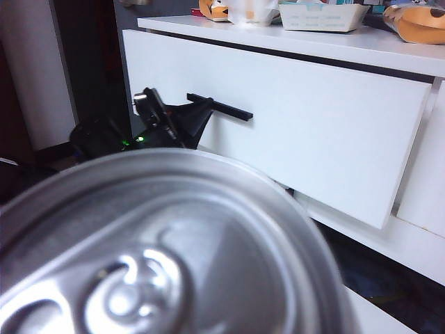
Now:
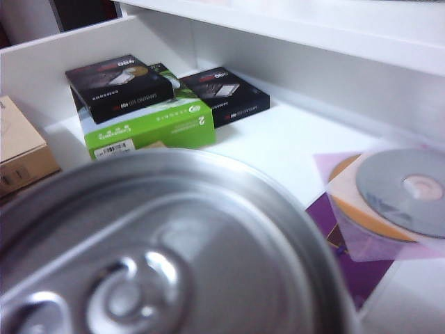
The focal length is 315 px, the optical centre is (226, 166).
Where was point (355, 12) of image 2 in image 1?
[295, 38]
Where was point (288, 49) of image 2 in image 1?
hidden
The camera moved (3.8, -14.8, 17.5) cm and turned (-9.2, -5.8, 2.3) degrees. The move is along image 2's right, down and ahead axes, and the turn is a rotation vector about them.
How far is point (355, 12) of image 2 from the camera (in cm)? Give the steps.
Same point in image 1: (295, 38)
Lens distortion: small
Corrected for the turn = (295, 38) rotated by (9.2, 5.8, -2.3) degrees = (330, -34)
Disparity in y = -34 − 12 = -46 px
Pixels from centre = -34 − 166 = -200 px
Depth = (focal length × move down − pixels from centre × move ahead) ÷ disparity = (315 × (-14.8) − (-200) × 17.5) ÷ (-46) = (-4662 − (-3500)) ÷ (-46) = -1162 ÷ (-46) = 25.3 cm
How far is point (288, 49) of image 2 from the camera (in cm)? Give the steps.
Same point in image 1: hidden, so can't triangulate
Depth by eye ≈ 41.9 cm
